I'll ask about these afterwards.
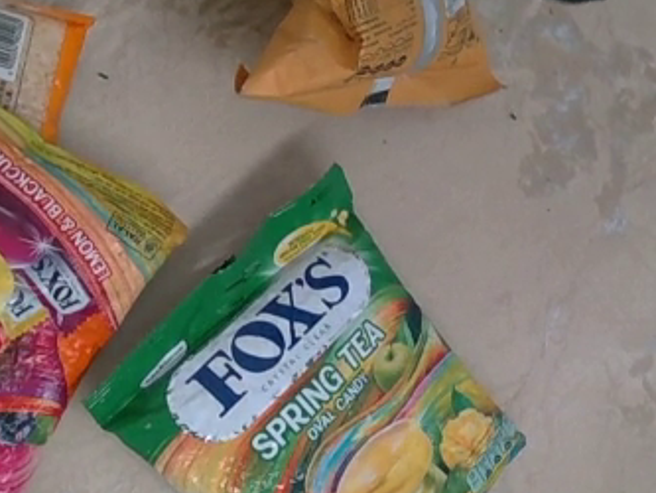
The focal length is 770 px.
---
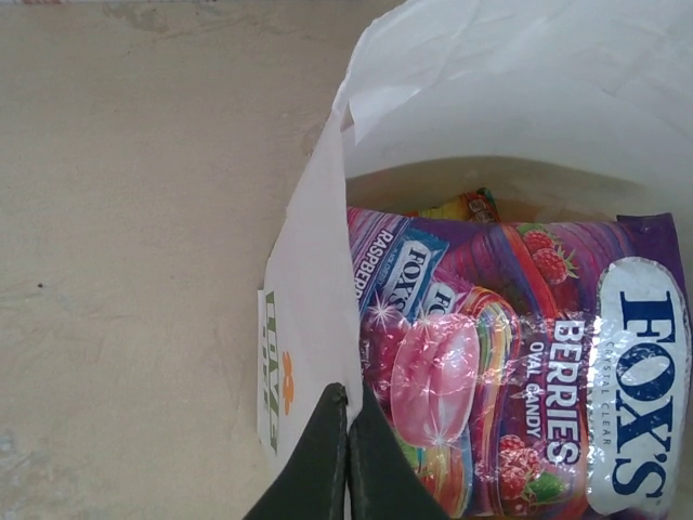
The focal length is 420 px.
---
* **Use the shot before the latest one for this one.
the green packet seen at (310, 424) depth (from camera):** 0.291 m
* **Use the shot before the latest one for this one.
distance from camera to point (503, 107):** 0.388 m
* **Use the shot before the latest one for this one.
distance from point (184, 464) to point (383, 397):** 0.084 m
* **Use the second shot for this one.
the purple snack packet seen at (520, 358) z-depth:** 0.149 m
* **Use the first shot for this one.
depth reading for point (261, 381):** 0.288 m
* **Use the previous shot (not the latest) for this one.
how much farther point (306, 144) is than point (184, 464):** 0.062 m
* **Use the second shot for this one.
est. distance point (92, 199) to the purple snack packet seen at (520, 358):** 0.325 m
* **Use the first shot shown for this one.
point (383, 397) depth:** 0.309 m
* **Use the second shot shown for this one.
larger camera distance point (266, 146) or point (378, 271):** Point (266, 146)
